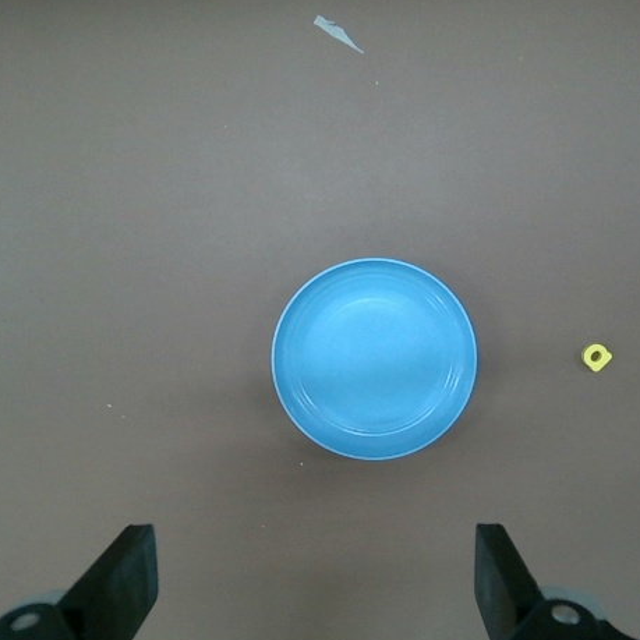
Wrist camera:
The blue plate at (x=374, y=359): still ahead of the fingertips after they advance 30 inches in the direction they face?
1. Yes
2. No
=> 2. No
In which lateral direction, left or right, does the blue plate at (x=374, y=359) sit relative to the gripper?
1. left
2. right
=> 2. right
